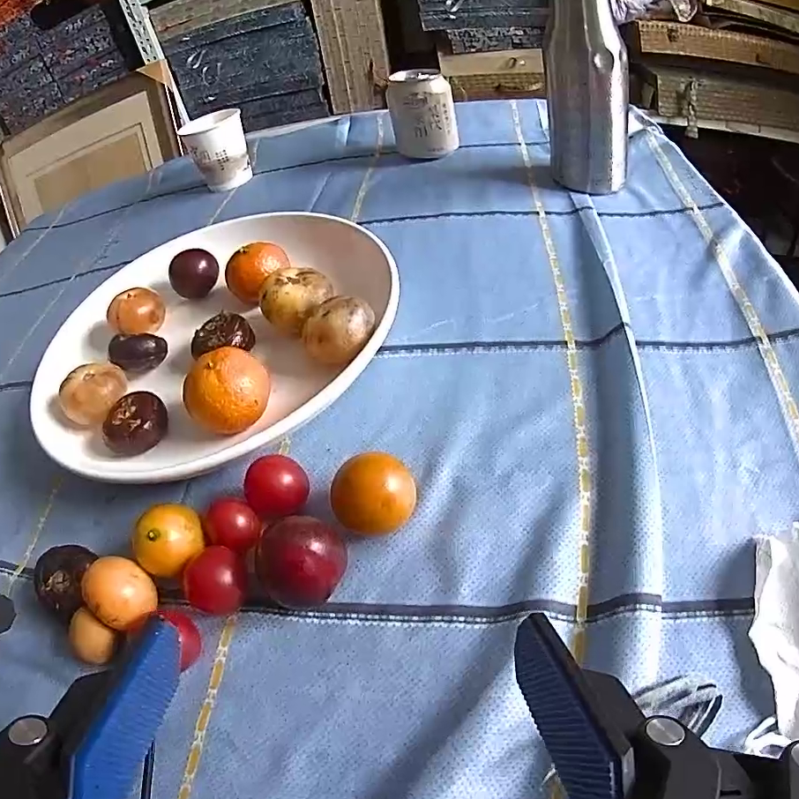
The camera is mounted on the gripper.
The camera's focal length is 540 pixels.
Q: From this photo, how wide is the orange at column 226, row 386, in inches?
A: Looks like 1.8 in.
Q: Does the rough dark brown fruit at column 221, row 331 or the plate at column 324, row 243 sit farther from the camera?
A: That would be the plate.
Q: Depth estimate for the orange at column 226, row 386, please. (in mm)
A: Somewhere near 267 mm.
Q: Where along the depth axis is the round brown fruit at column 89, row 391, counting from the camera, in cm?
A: 30.3 cm, roughly.
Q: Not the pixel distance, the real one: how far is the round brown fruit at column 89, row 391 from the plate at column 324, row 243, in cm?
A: ~19.5 cm
